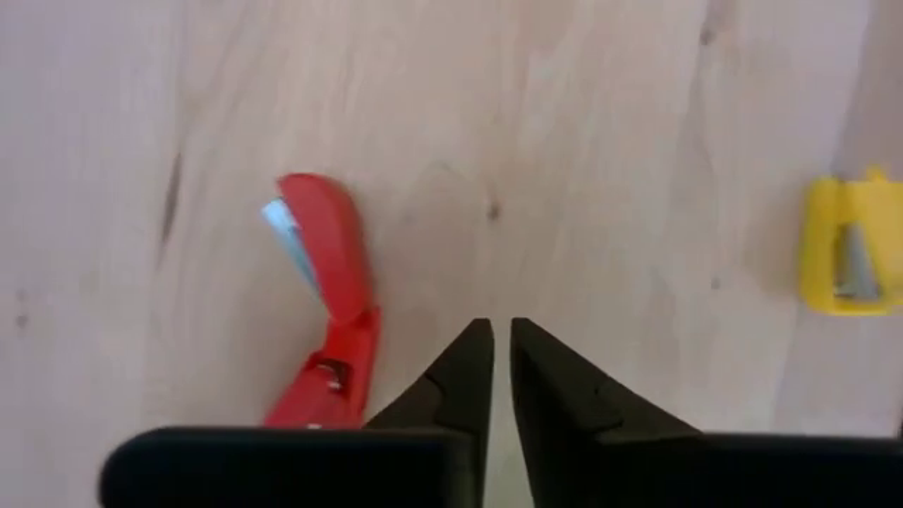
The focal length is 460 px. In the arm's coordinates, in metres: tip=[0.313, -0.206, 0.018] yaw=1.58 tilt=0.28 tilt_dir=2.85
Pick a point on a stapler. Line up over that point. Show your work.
Stapler: at (333, 335)
Going straight down, the gripper lands at: (483, 316)
Gap right in the image ~ -0.041 m
Gap up in the image ~ -0.003 m
Image right, in the arm's axes = (cos(yaw), sin(yaw)) = (cos(1.58), sin(1.58)) = (-0.009, 1.000)
Image up, in the arm's axes = (-sin(yaw), cos(yaw)) = (-1.000, -0.009)
Move = gap right * image right + gap up * image up = -0.041 * (-0.009, 1.000) + (-0.003) * (-1.000, -0.009) = (0.003, -0.041) m
New position = tip + move = (0.313, -0.206) + (0.003, -0.041) = (0.316, -0.247) m
Distance to move = sqrt(0.003**2 + (-0.041)**2) = 0.041 m
Lined up before moving (within 0.02 m)? 0.041 >= 0.02, so no
